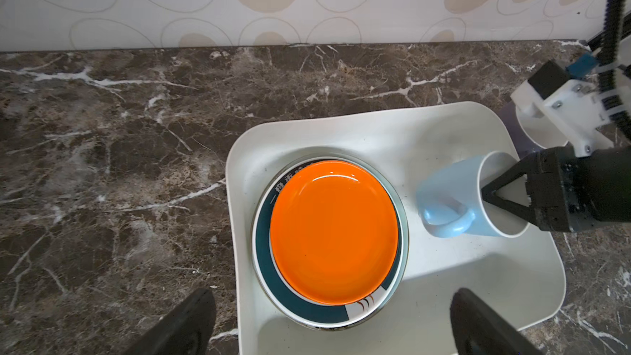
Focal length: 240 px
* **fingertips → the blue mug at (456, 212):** 0.224 m
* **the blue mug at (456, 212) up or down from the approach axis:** down
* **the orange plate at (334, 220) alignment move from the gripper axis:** right by 0.005 m, then down by 0.100 m
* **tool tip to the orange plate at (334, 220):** 0.201 m
